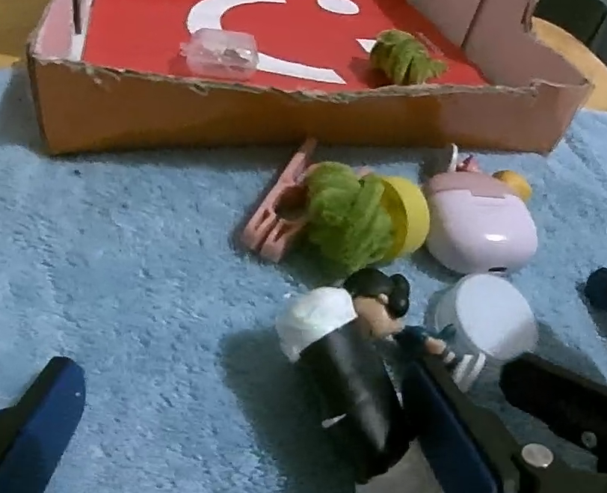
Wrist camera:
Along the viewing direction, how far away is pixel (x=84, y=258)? Approx. 5.5 inches.
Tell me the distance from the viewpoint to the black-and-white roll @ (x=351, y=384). Approx. 4.3 inches.
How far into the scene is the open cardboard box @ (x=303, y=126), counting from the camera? Approx. 6.9 inches.
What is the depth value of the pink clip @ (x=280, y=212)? Approx. 6.5 inches.
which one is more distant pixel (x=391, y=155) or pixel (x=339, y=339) Pixel (x=391, y=155).
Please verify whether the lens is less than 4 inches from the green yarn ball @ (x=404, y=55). No.
